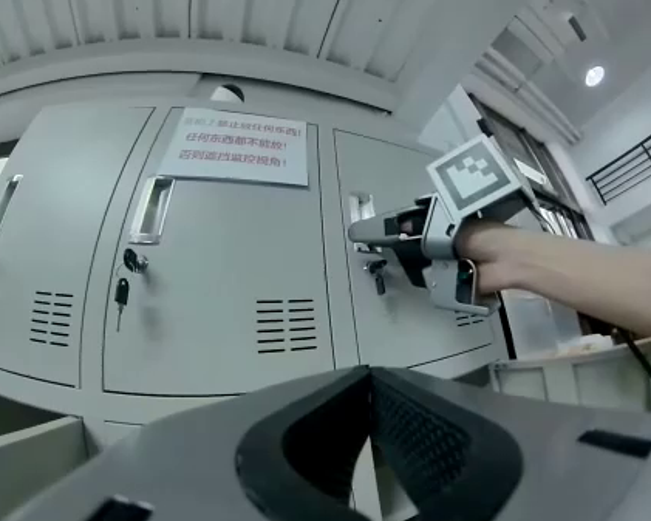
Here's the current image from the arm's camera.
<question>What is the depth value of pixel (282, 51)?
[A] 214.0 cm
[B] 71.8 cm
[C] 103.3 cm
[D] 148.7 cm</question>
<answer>[C] 103.3 cm</answer>
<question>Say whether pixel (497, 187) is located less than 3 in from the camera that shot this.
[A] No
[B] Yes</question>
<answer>[A] No</answer>
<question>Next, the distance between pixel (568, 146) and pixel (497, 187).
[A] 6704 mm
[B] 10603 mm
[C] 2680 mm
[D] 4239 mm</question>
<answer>[A] 6704 mm</answer>
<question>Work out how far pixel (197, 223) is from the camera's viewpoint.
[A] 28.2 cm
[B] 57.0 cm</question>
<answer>[A] 28.2 cm</answer>
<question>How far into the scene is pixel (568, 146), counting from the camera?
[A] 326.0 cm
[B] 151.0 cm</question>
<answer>[A] 326.0 cm</answer>
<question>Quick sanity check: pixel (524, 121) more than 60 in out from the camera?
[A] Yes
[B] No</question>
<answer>[A] Yes</answer>
